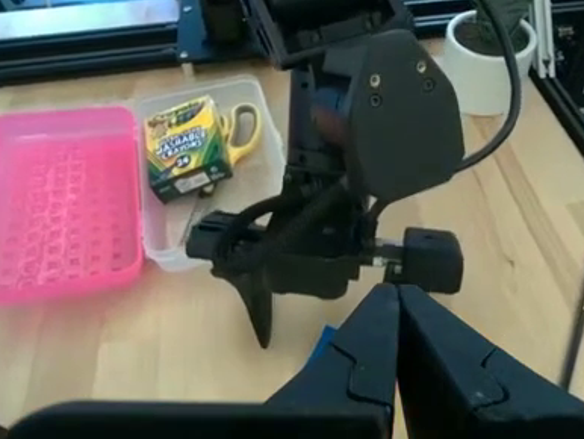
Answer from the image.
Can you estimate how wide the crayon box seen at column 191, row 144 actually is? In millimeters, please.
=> 79
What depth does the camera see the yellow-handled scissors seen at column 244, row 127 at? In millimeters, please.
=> 539
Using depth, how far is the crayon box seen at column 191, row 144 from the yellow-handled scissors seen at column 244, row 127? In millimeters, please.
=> 85
